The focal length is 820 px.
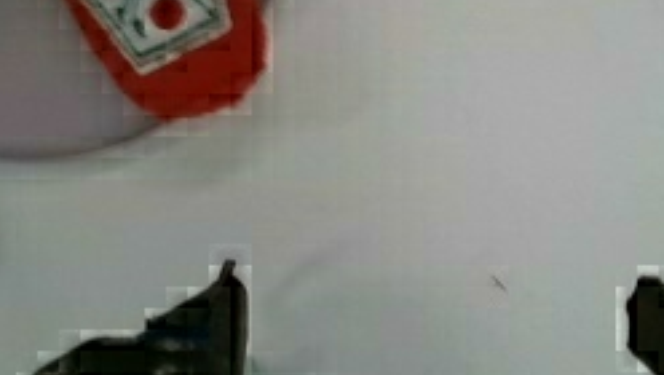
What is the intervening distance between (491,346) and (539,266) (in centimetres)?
4.3

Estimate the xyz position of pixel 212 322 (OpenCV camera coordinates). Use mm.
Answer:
(-19, 21, 131)

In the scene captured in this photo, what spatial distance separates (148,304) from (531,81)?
0.679 feet

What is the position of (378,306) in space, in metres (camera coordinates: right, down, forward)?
(0.021, 0.054, 0.379)

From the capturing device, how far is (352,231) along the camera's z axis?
1.254ft

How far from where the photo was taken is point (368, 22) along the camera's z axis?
39.0 cm

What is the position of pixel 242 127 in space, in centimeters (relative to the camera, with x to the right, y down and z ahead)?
(-4.2, -2.8, 38.3)

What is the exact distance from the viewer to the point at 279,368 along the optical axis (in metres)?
0.376

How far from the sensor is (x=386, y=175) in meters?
0.386

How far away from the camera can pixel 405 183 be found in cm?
38.6

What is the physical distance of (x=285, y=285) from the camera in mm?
379

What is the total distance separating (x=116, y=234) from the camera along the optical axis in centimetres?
37.9

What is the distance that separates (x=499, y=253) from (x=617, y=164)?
70mm

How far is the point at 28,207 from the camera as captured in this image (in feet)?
1.239

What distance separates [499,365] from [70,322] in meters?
0.195

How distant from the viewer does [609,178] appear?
0.395 m

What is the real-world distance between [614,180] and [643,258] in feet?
0.123

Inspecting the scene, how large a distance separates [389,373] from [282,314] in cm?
5.4
